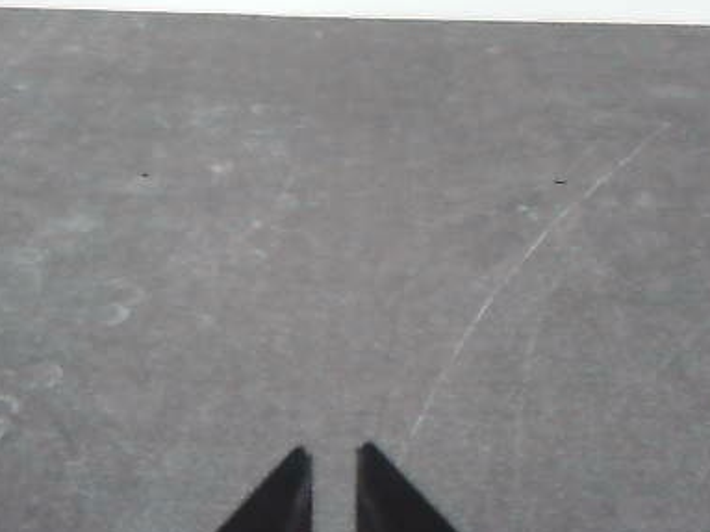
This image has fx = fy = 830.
In this picture, how far from the camera is pixel (577, 479)?
28cm

What's farther from the viewpoint: pixel (421, 160) or pixel (403, 347)?
pixel (421, 160)

does pixel (558, 125) exceed 30cm in distance from the camera
yes

Can you measure pixel (558, 125) to pixel (403, 347)?
26cm

Where along the depth axis is pixel (434, 277), counting from the camera?
38cm

What's the depth to pixel (13, 50)?
59cm

Guess how far pixel (486, 399) is from the lens.
31cm

Can you measure pixel (434, 277) to pixel (421, 160)?
12cm

